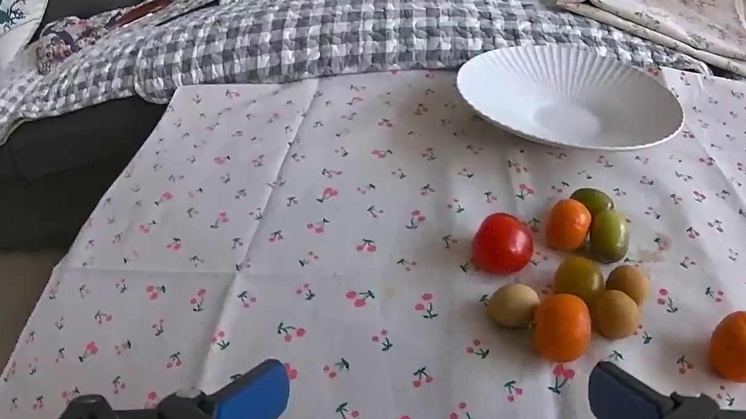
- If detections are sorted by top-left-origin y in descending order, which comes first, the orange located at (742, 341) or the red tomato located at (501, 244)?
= the orange
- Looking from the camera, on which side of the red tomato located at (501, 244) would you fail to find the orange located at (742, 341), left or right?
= left
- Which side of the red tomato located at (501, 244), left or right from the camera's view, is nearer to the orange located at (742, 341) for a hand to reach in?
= right
